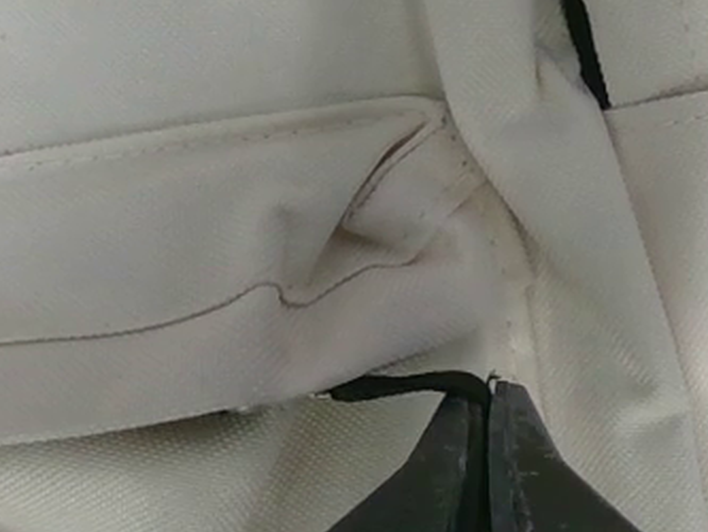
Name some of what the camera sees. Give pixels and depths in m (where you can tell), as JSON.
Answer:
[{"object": "bag", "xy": [9, 28], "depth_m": 0.169}, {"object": "thin black zipper cord", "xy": [402, 388]}]

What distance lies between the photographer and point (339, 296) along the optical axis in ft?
0.545

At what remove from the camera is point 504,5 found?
150mm

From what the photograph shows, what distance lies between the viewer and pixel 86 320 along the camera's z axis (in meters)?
0.173

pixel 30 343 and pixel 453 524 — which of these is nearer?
pixel 453 524

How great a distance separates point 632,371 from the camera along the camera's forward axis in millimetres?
157

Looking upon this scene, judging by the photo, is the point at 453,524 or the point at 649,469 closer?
the point at 453,524

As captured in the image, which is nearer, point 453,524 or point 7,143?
point 453,524

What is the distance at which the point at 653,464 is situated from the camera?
0.157 meters

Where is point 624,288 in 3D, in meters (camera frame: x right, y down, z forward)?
(0.046, 0.004, 0.153)

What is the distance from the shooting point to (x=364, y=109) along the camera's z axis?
6.43 inches

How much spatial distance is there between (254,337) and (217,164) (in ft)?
0.101

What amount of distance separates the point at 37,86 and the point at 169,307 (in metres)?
0.045

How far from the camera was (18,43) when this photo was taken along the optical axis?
0.555 feet

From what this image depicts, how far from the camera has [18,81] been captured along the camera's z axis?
0.171m

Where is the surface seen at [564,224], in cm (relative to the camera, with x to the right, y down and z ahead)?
(3.6, -0.7, 15.2)

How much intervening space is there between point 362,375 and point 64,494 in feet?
0.195
